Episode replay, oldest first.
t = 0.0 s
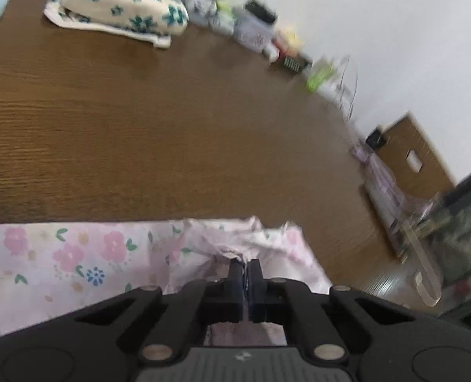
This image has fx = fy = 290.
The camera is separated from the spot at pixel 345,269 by 0.32 m.
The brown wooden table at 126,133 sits 0.23 m from the camera.
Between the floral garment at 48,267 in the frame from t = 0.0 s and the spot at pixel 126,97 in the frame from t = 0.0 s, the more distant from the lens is the spot at pixel 126,97 in the frame from t = 0.0 s.
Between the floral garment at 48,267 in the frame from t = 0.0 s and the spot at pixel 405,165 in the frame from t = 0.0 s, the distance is 1.30 m.
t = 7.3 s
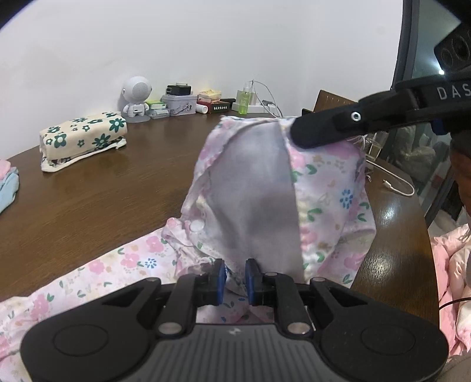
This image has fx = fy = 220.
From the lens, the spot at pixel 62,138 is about 0.26 m away.
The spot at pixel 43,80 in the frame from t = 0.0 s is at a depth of 0.19 m.
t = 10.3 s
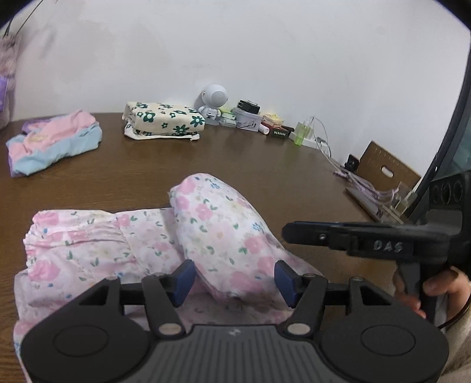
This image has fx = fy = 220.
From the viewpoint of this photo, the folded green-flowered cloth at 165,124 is 0.42 m away.
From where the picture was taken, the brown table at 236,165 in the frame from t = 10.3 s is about 0.45 m away.
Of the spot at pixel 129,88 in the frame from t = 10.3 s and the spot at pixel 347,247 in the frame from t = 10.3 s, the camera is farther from the spot at pixel 129,88 in the frame from t = 10.3 s.
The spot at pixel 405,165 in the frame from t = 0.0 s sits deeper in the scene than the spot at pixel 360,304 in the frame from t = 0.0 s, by 1.03 m.
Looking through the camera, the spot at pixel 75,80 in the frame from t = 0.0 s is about 0.22 m away.
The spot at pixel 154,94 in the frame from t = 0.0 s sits 0.28 m from the camera.
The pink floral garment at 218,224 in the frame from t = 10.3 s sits 0.20 m from the camera.
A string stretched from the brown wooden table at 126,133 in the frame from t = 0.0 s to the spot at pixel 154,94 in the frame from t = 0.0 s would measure 0.07 m.
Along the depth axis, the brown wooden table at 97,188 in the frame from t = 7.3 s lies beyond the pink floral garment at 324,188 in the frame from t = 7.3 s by 0.14 m.
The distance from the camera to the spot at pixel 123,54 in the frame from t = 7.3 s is 0.43 m.
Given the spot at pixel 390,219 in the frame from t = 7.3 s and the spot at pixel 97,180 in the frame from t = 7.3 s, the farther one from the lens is the spot at pixel 390,219 in the frame from t = 7.3 s.
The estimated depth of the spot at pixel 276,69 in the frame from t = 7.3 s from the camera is 0.99 m.
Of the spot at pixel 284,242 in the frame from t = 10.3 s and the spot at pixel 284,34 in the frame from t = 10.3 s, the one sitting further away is the spot at pixel 284,34 in the frame from t = 10.3 s.
